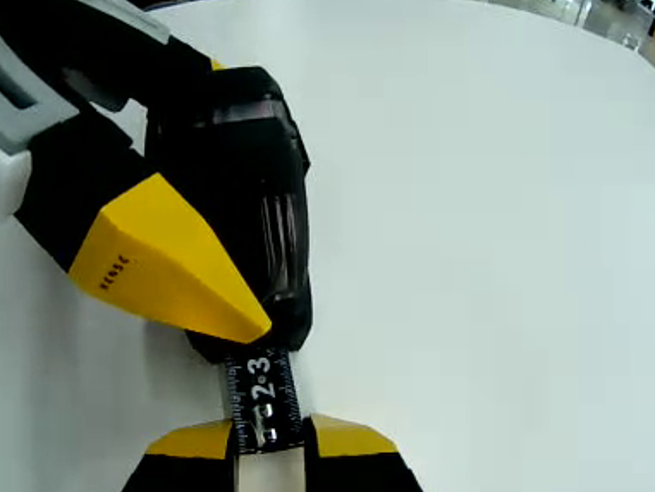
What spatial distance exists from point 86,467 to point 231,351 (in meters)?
0.081

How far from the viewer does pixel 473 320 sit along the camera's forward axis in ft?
0.511

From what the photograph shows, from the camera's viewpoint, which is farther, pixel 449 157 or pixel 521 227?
pixel 449 157

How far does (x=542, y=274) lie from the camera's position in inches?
6.84

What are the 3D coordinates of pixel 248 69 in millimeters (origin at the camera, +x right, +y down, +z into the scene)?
(-23, -56, 105)

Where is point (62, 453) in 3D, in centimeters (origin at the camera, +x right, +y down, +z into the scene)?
(-10.4, 8.7, 10.2)

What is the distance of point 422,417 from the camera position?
13.1cm

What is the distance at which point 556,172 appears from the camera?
0.729ft

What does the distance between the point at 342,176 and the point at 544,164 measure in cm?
15.3

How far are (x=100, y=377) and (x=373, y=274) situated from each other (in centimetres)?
12.8

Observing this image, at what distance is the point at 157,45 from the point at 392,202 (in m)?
0.135

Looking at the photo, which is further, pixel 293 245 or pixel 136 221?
pixel 293 245

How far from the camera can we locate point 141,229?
6.5 cm

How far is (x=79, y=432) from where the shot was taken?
109mm

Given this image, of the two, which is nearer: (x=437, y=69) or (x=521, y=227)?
(x=521, y=227)

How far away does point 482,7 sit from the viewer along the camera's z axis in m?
0.428

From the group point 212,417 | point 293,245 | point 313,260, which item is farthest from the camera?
point 313,260

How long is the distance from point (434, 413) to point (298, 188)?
0.102 meters

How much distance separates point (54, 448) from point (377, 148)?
22.8 centimetres

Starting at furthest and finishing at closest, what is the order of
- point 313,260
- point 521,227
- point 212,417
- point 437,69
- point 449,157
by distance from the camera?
1. point 437,69
2. point 449,157
3. point 521,227
4. point 313,260
5. point 212,417

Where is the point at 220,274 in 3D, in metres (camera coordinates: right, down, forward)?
(-0.024, 0.007, 0.081)

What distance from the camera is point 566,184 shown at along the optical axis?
0.217 metres

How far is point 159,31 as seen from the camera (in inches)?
4.77
